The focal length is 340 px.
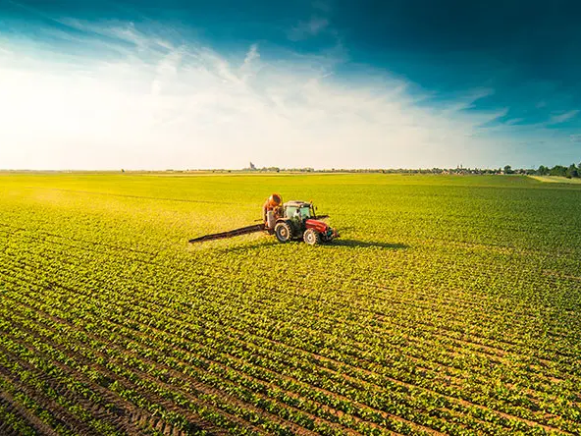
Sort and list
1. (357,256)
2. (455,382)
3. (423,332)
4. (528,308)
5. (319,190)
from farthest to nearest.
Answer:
1. (319,190)
2. (357,256)
3. (528,308)
4. (423,332)
5. (455,382)

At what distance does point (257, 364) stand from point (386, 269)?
9001 millimetres

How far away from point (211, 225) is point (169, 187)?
52.7m

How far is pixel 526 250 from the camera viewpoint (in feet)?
63.1

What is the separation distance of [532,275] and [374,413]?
40.8ft

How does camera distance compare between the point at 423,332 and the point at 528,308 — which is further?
the point at 528,308

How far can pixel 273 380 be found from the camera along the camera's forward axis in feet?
24.8

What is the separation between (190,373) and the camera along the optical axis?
306 inches

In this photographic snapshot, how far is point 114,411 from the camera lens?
22.0 ft

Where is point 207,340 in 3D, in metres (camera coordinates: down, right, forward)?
(3.30, -2.23, 9.21)

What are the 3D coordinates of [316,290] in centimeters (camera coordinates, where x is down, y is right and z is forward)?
(273, 99, 1284)

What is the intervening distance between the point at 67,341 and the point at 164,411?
4348 mm

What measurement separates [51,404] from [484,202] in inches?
1850

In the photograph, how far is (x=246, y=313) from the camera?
10.8m

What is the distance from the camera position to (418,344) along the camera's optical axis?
29.5 ft

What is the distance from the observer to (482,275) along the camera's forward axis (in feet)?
48.7

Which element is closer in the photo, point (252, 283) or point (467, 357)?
point (467, 357)

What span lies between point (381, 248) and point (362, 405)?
13.1m

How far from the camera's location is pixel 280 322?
1019 centimetres

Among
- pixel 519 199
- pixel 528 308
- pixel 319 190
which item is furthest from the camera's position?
pixel 319 190

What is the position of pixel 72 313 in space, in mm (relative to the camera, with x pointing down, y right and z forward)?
(3014, -6855, 10834)

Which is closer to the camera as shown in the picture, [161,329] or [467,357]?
[467,357]

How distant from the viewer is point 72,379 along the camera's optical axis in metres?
7.58
